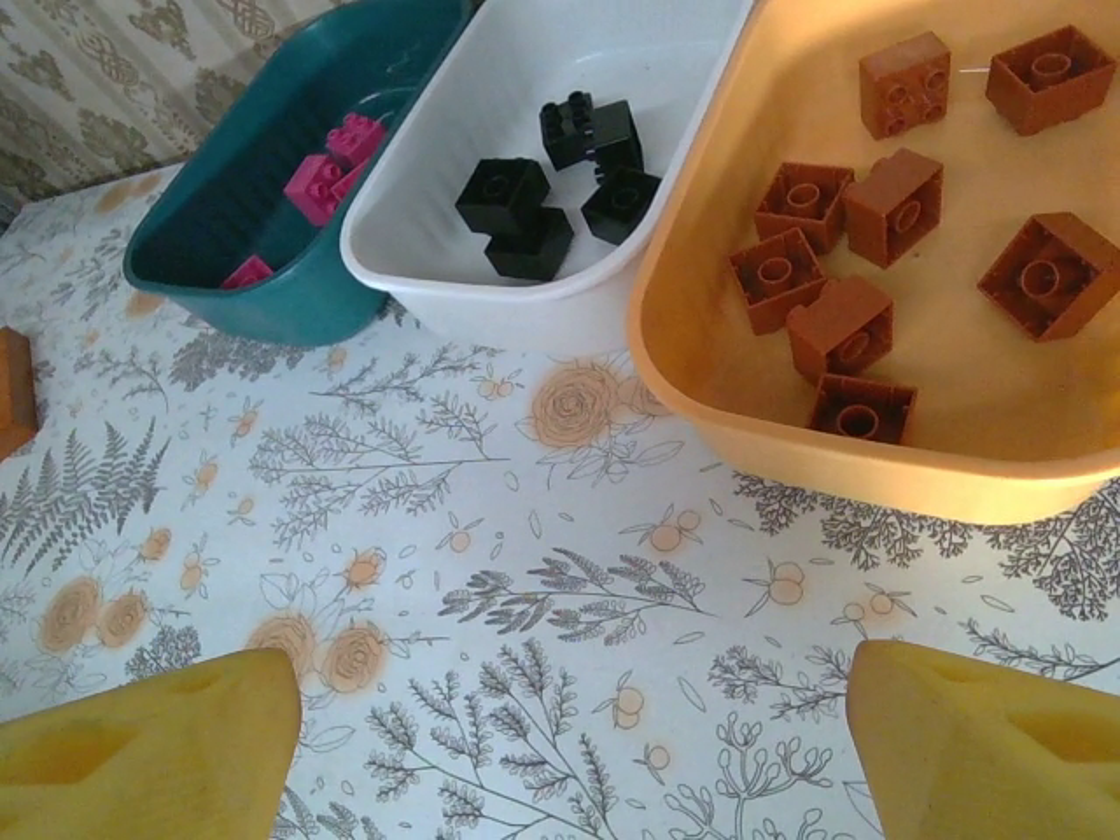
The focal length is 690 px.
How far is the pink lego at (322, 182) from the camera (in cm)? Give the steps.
Real size ≈ 3.7 cm
Opposite edges: (297, 208), (338, 167)
Apparent size = √((338 − 297)² + (208 − 167)²) = 58 px
Distance = focal length × real size / apparent size = 690 × 3.7 / 58 = 44.0 cm
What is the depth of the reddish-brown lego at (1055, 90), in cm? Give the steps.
Real size ≈ 3.7 cm
Opposite edges: (1035, 38), (1067, 120)
Apparent size = √((1067 − 1035)² + (120 − 38)²) = 88 px
Distance = focal length × real size / apparent size = 690 × 3.7 / 88 = 29.0 cm
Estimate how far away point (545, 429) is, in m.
0.31
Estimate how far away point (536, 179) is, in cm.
33.2
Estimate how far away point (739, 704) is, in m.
0.22
